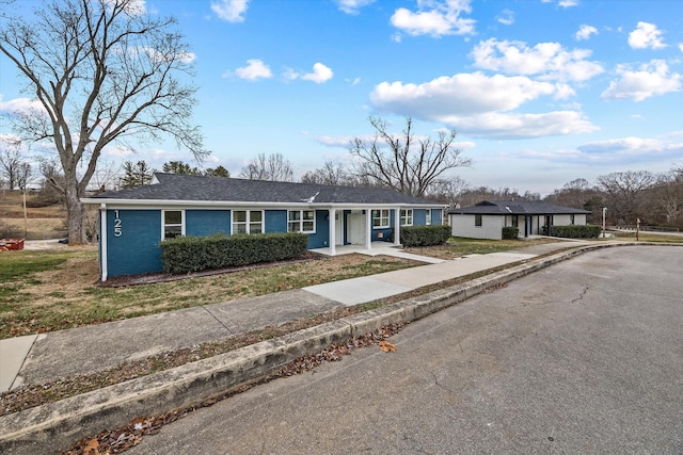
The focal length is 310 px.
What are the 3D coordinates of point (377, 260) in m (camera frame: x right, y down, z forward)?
(1.31, 1.21, 11.34)

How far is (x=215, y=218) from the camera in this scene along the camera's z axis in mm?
11273

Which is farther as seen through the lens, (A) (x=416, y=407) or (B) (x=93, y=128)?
(B) (x=93, y=128)

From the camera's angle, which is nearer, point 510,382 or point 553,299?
point 510,382

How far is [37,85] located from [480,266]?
87.3 feet

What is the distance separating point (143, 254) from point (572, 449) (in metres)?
10.8

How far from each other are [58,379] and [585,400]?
16.9 ft

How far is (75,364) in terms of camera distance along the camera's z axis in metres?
3.47

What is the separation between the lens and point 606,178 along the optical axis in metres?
54.7

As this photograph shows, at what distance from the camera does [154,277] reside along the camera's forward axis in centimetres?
893

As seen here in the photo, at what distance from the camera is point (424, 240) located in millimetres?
16453

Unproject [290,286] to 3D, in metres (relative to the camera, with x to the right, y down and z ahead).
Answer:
(-1.19, 1.38, 7.31)

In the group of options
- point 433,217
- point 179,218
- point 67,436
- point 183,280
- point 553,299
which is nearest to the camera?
point 67,436

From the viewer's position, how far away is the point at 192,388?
9.73ft

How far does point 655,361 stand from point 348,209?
12.2 meters

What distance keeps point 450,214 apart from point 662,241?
1590cm

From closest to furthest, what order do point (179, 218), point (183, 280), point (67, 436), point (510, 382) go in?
1. point (67, 436)
2. point (510, 382)
3. point (183, 280)
4. point (179, 218)

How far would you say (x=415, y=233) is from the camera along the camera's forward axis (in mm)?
16047

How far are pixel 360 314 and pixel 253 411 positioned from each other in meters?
2.43

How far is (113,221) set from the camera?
30.1 feet

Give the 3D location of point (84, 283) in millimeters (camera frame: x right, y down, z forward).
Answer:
(-6774, 1493, 8195)

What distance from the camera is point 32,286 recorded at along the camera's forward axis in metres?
7.65

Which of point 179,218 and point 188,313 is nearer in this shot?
point 188,313
